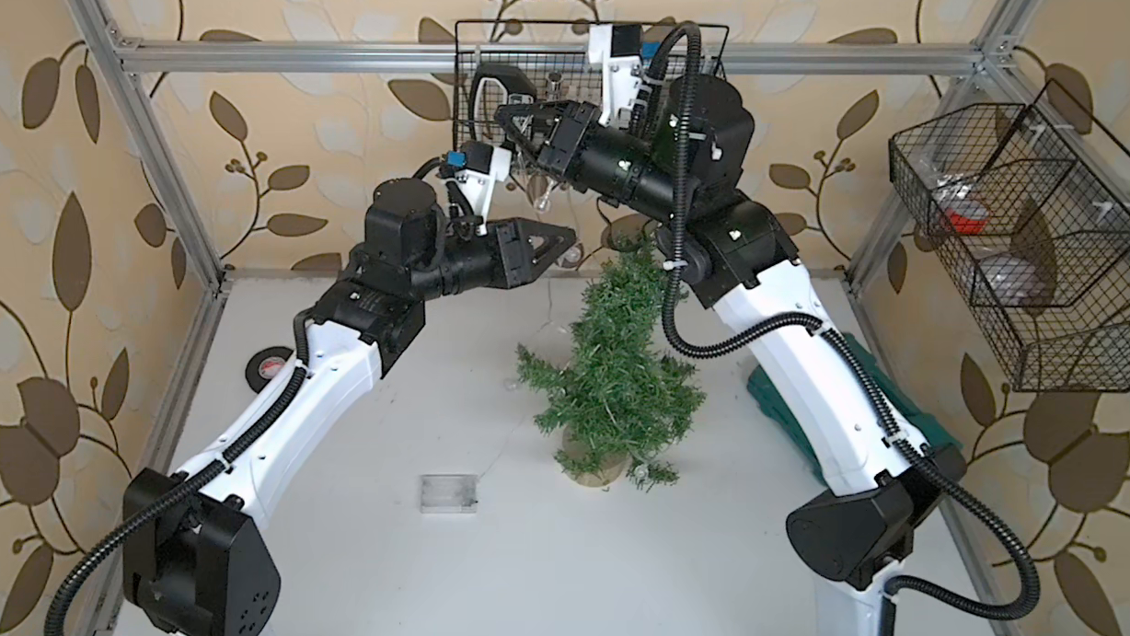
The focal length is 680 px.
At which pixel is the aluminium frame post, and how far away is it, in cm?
(106, 49), 92.1 cm
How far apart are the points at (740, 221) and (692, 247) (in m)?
0.050
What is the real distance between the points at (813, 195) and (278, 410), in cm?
99.6
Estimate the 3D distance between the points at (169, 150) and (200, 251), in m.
0.190
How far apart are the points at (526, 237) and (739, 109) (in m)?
0.231
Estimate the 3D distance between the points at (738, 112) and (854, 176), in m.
0.717
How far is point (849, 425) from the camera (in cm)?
50.1
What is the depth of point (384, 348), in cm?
58.3
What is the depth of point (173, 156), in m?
1.092
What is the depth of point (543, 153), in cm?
58.2
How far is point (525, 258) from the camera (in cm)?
66.9
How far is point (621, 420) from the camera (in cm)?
78.4
